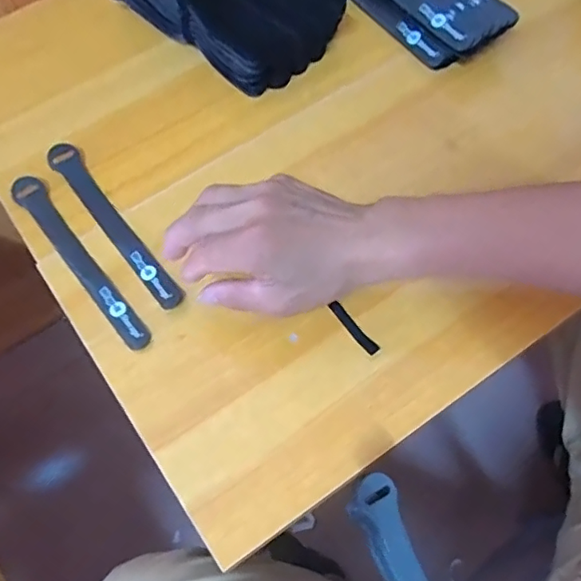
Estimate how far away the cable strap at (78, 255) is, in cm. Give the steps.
Opposite edges: (18, 178), (147, 345)
Actual span ≈ 17.5 cm
Span in the image = √((147 - 18)² + (345 - 178)²) = 211 px
Focal length ≈ 560 px
Distance = focal length · actual span / span in the image = 560 · 17.5 / 211 = 46.4 cm
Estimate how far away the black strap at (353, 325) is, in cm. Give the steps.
Opposite edges: (330, 303), (376, 354)
Actual span ≈ 5.3 cm
Span in the image = √((376 - 330)² + (354 - 303)²) = 69 px
Distance = focal length · actual span / span in the image = 560 · 5.3 / 69 = 43.0 cm
